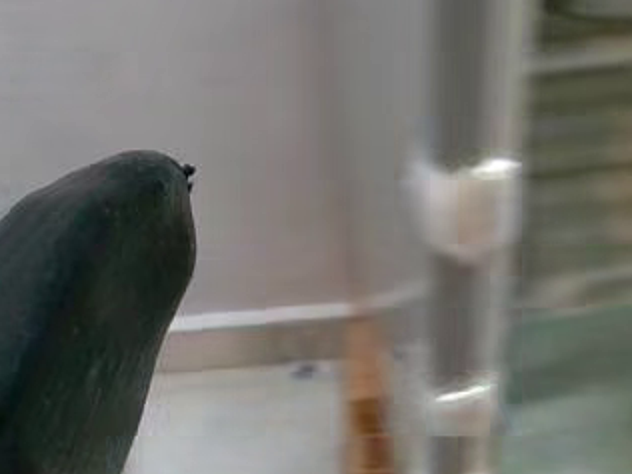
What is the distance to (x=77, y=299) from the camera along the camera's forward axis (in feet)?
0.233

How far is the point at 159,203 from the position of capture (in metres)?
0.092

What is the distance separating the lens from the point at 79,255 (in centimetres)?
7.3

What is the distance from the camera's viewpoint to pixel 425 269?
34.6 cm

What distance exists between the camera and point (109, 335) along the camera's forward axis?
3.12 inches

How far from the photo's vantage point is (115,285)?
0.262ft

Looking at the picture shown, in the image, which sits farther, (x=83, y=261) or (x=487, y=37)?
(x=487, y=37)

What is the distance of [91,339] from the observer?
0.245 feet

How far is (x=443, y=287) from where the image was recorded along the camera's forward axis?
13.14 inches

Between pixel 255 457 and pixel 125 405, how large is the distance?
0.881 metres

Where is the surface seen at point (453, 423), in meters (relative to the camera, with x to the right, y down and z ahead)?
(0.066, 0.089, 0.398)

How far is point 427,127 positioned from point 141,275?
21.8cm

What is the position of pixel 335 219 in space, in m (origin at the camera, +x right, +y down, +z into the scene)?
(0.020, -0.020, 0.869)

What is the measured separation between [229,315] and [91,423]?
35.09 inches

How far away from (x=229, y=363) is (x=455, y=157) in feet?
2.461

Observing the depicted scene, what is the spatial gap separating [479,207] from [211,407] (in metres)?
0.738

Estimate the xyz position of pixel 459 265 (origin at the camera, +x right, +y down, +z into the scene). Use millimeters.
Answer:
(56, 11, 321)

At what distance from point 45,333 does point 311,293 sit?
879 millimetres

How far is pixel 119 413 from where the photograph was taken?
85 mm
